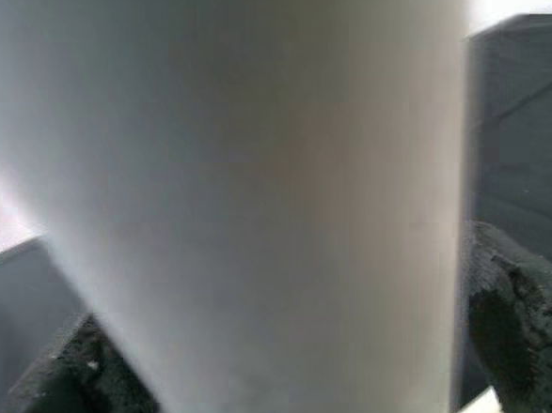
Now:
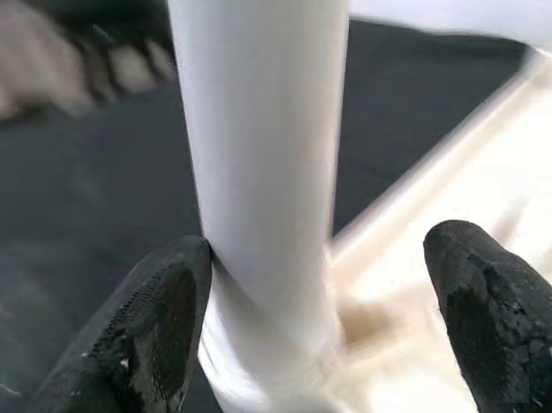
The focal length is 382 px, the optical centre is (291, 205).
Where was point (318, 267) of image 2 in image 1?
moved
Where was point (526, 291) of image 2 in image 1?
on the gripper
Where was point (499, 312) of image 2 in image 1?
on the gripper
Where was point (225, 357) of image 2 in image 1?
out of view
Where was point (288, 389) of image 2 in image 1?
out of view
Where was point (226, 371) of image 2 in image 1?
out of view
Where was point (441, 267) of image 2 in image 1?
on the gripper
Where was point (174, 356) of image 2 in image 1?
on the gripper
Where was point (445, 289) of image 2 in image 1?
on the gripper
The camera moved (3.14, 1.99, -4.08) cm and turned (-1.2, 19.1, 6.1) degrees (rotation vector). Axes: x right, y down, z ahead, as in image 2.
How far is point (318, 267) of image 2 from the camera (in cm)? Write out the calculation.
Match in image 1: it moved, so can't triangulate
Depth by eye ≈ 10.4 cm
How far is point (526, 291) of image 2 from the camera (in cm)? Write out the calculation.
Match in image 1: it moves with the camera, so can't triangulate
Depth by eye ≈ 6.4 cm
